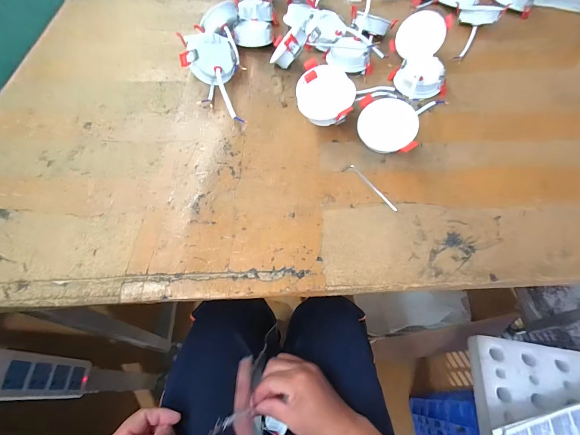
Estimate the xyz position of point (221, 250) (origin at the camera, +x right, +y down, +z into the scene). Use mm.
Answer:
(-74, 36, 308)

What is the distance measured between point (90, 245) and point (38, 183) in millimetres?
124

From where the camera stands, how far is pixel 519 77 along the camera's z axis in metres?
0.461

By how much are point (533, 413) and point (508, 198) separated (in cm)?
44.4

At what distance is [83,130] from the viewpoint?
0.391 meters

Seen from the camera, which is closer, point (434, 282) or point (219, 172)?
point (434, 282)

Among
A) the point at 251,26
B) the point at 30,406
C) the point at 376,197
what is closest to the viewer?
the point at 376,197

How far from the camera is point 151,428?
0.308 metres

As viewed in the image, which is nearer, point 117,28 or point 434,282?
point 434,282

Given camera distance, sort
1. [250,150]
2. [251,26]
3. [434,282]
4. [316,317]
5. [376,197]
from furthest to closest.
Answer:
[251,26], [316,317], [250,150], [376,197], [434,282]

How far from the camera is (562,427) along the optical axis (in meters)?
0.487

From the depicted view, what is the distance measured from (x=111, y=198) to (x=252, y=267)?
0.650 feet

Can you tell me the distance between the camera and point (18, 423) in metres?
1.045

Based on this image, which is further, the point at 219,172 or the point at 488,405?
the point at 488,405

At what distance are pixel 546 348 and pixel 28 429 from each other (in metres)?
1.638

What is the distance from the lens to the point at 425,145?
1.292 feet

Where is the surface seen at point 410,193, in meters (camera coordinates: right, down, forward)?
(0.147, -0.029, 0.348)

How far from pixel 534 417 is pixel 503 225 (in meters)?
0.430

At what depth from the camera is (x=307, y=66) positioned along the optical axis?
41.5 cm

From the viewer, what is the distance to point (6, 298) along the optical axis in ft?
0.907

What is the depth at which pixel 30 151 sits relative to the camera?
376mm

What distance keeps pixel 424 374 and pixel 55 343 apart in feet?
3.545

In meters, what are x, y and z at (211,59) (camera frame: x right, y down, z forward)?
(-0.117, -0.234, 0.425)
